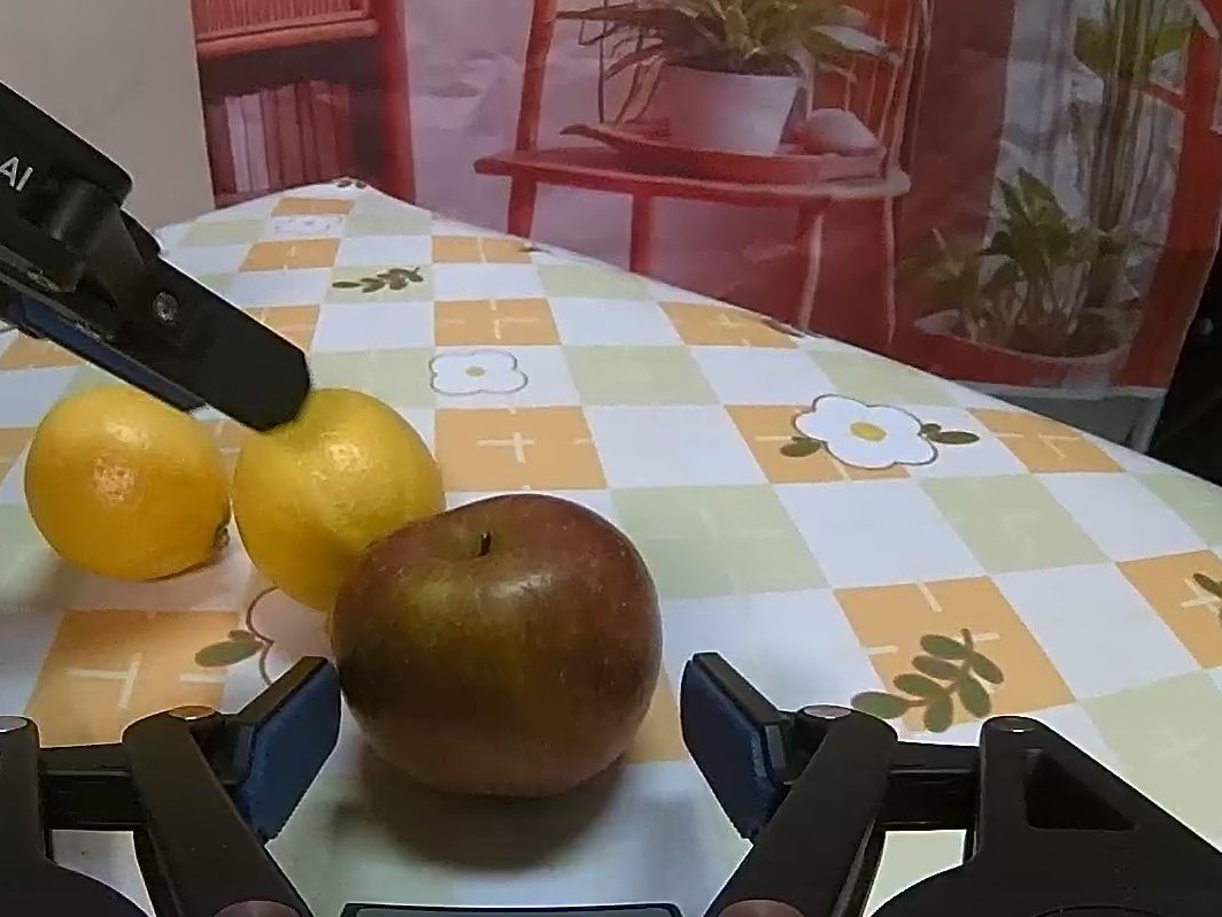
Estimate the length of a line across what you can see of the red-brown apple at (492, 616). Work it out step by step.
Physical size ≈ 5.8 cm
Endpoints: (459, 507), (547, 797)
Apparent size = sqrt((547 - 459)^2 + (797 - 507)^2) = 303 px
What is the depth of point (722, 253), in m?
0.86
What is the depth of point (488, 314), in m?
0.40
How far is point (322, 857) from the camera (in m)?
0.16
